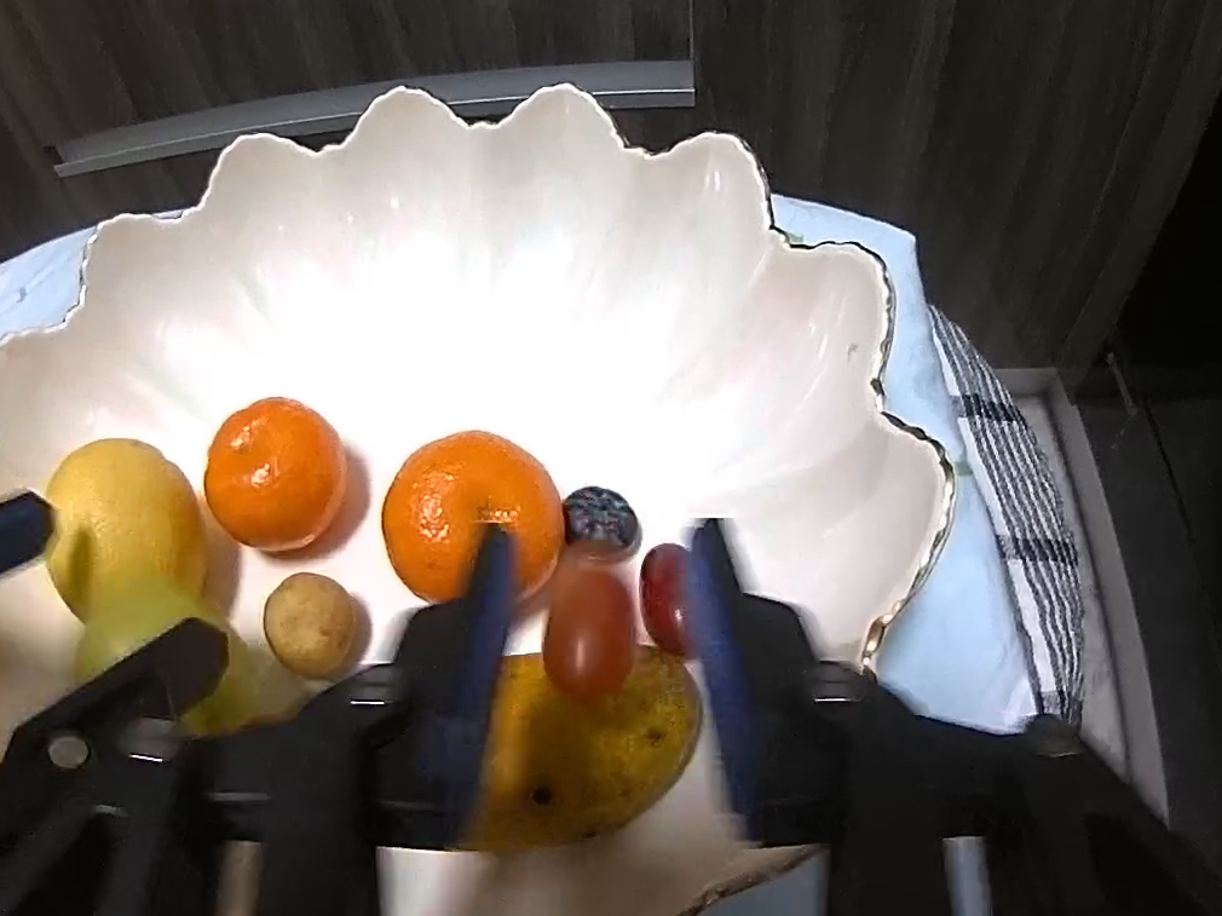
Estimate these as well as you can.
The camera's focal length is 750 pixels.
- the red tomato seen at (591, 614) width across: 19 millimeters
- the scalloped bowl camera depth: 249 millimeters
